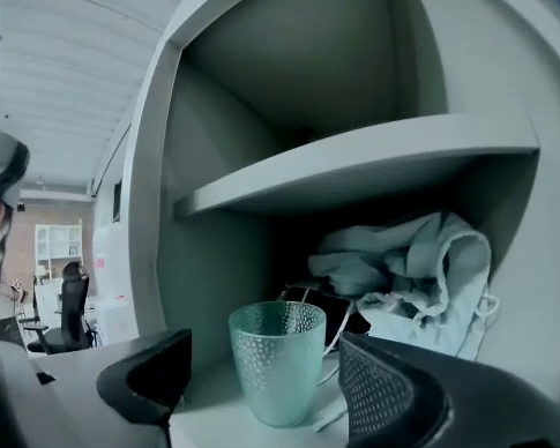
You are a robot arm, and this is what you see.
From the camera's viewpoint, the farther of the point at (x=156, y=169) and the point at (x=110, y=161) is the point at (x=110, y=161).
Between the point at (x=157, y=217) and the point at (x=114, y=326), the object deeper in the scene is the point at (x=114, y=326).
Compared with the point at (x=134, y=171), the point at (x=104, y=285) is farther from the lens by 22.6 in.
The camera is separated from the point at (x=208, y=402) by 4.2 in.
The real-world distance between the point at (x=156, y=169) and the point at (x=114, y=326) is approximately 44.9 in.
